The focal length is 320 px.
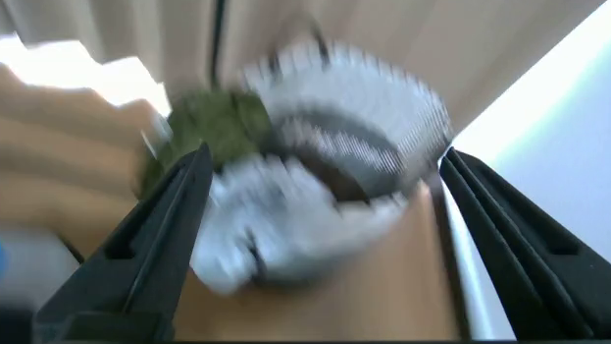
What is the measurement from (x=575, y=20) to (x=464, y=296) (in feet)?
2.25

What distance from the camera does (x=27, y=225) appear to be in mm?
670

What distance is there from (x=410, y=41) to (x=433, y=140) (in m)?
0.38

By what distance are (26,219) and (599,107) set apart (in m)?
1.24

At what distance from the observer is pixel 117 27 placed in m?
0.80

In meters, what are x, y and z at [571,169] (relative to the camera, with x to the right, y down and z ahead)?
(0.564, -0.005, 0.665)

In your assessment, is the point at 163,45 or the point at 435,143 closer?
the point at 435,143

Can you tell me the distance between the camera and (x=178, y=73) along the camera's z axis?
0.92 m

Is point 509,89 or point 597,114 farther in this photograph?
point 509,89

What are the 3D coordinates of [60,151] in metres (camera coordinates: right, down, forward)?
(-0.602, -0.049, 0.771)

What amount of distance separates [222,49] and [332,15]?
0.31 metres

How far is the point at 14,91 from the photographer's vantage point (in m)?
0.81

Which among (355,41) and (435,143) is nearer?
(435,143)

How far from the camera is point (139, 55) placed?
0.87 m

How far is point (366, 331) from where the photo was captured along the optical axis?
0.74 metres

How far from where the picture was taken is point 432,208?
100.2cm

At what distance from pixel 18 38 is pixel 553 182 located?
1.36 metres

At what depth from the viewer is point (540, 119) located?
29.38 inches

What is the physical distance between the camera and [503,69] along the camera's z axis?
0.80 m

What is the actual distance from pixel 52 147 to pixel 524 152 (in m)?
1.16

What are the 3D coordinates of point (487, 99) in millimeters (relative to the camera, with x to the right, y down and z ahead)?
(511, -202, 883)
